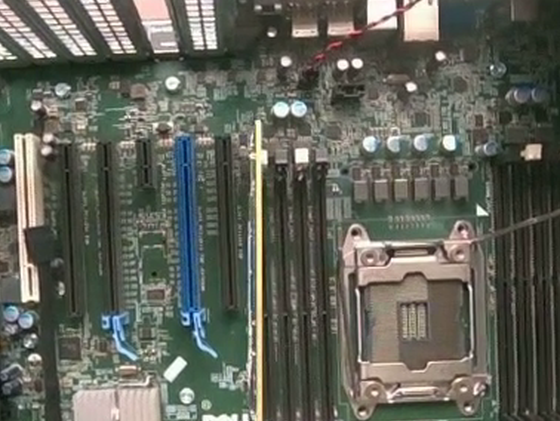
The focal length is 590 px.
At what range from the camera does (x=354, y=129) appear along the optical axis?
0.315m

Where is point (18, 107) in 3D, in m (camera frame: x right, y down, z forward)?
(-0.139, -0.055, 0.301)

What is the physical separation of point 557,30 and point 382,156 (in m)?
0.114

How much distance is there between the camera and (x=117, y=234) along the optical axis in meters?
0.297

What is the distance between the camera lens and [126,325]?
0.983 ft

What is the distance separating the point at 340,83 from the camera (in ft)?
1.001

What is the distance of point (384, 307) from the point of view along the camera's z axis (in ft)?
1.012

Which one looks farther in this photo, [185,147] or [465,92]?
[465,92]

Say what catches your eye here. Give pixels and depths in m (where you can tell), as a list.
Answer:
- ram (260,301)
- empty processor socket (415,317): 0.310 m

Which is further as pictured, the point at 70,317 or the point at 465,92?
the point at 465,92

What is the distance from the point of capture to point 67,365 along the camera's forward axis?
0.974ft

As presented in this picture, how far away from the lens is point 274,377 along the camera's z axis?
302mm

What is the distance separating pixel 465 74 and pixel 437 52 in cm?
2.3

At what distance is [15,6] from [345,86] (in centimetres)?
15.9

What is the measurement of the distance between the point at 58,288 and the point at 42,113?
9.2 centimetres

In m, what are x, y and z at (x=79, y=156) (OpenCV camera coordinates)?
(-0.106, -0.028, 0.301)

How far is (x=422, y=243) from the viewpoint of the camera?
0.312 metres
